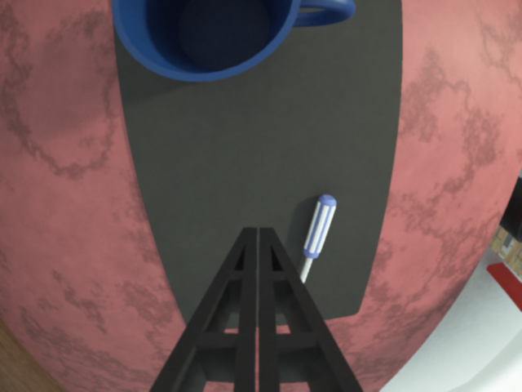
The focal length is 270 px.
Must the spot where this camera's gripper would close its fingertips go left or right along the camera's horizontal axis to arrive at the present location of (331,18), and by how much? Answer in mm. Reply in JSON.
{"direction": "right", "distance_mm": 40}

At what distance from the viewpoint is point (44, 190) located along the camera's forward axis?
216 millimetres

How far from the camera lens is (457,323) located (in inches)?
70.34

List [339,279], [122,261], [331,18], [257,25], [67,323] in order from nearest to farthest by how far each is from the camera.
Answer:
[331,18] → [257,25] → [122,261] → [339,279] → [67,323]

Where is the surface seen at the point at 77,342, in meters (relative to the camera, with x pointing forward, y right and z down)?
(0.347, -0.328, 0.259)

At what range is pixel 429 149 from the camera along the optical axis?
222mm

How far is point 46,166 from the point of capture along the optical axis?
20.5cm

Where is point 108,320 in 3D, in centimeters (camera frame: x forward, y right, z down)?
(31.2, -21.9, 17.9)

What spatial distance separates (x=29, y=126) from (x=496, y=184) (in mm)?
531

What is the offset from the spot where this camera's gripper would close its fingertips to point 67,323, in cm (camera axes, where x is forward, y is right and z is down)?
(22.9, -31.4, 19.4)

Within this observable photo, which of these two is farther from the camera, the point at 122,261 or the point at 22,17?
the point at 122,261

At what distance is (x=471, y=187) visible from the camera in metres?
0.245

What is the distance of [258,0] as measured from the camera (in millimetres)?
155

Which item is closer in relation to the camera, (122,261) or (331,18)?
(331,18)

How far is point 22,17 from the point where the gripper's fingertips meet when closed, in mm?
286

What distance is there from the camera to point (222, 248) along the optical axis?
0.838ft

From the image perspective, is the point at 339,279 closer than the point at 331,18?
No

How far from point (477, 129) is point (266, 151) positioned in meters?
0.228

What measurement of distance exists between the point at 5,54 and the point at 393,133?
379 mm

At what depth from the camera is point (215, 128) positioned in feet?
0.662

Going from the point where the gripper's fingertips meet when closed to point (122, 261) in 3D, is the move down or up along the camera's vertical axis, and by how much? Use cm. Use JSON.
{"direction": "down", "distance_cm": 5.7}

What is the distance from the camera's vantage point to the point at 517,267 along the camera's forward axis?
965mm

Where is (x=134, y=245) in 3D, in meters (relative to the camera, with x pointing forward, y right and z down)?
(0.252, -0.130, 0.052)

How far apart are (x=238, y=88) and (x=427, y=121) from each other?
0.566 ft

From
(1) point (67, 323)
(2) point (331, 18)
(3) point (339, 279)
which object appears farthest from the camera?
(1) point (67, 323)

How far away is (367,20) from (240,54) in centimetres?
10.4

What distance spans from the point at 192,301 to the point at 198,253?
75 mm
